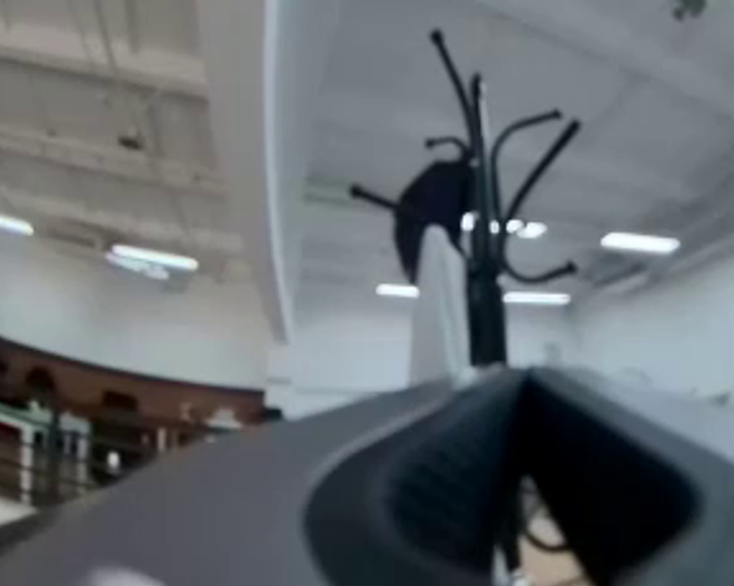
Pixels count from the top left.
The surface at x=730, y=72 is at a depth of 199 cm.
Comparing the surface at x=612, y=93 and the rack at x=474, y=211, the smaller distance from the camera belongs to the rack at x=474, y=211.
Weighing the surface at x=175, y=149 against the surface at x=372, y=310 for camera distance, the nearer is the surface at x=175, y=149.
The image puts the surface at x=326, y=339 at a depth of 625 cm.
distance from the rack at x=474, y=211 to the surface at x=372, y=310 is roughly 594 cm
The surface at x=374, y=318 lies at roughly 644 cm from the camera.
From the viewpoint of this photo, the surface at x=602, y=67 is 240 cm away.
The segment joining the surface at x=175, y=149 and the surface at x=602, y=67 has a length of 436 cm.
